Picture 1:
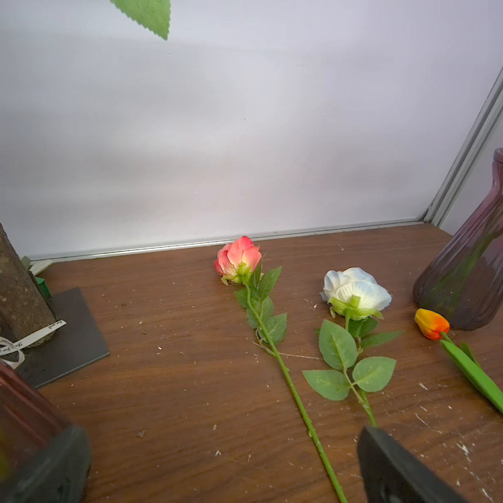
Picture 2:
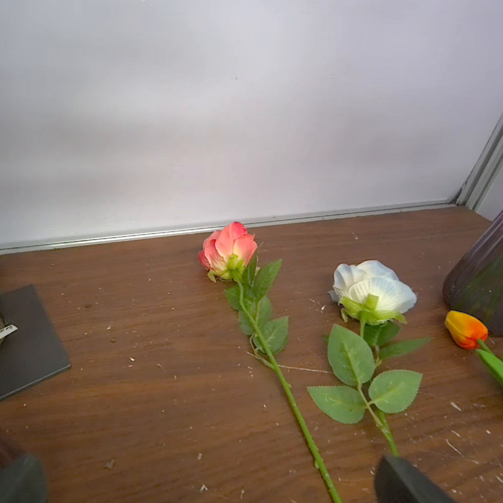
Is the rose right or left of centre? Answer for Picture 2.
Right.
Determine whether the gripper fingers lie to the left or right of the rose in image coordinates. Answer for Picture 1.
Left.
